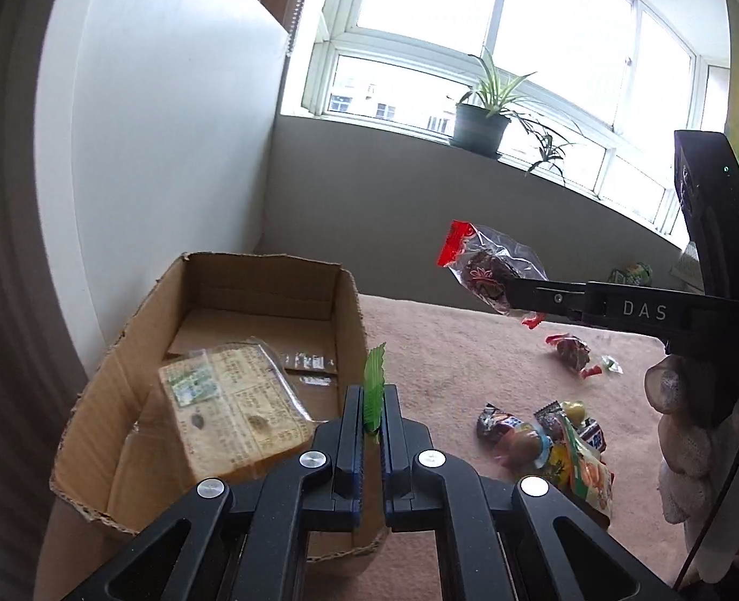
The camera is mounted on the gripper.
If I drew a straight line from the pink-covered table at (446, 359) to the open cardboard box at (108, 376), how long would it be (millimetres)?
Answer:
300
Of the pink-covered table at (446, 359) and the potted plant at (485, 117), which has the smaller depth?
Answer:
pink-covered table
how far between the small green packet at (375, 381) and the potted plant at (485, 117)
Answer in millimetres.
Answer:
790
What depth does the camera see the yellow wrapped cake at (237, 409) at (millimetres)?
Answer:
177
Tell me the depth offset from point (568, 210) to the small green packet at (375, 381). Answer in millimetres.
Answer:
-696
